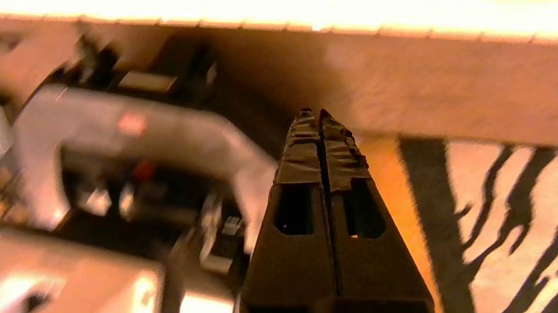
When you look at this photo, can you tell me which of the two, the point at <62, 118> or the point at <542, 55>, is positioned farther away from the camera that took it?
=> the point at <542, 55>
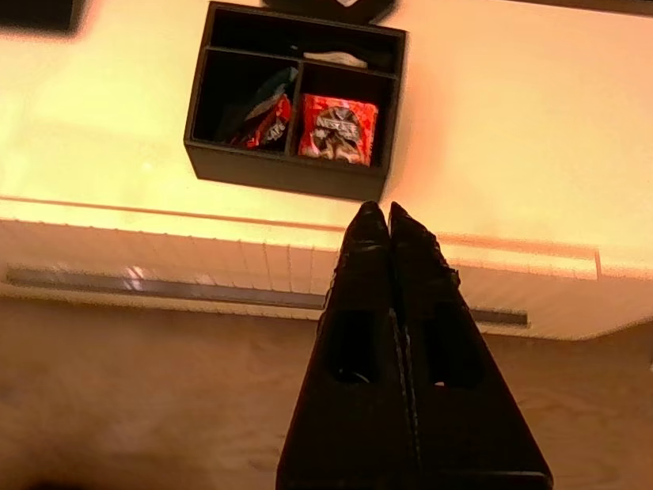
When you look at this photo, can you tell me which of the two, the point at <605, 56> or the point at <63, 313>, is positioned farther away from the camera that took it?
=> the point at <63, 313>
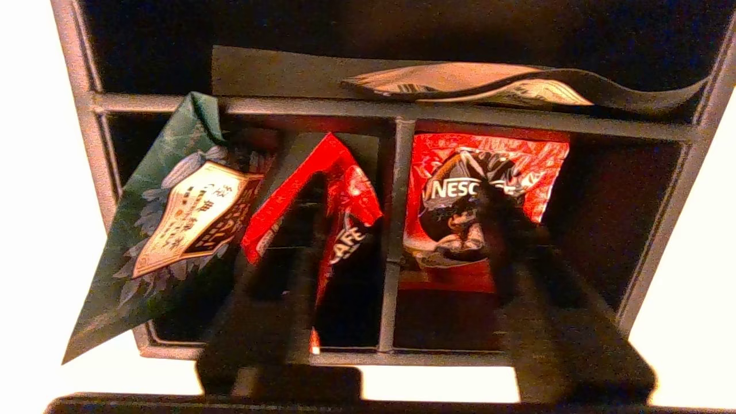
When you look at this photo, can you tell me which of the two, the point at <261, 84> or the point at <382, 382>, is positioned farther away from the camera that took it?
=> the point at <382, 382>
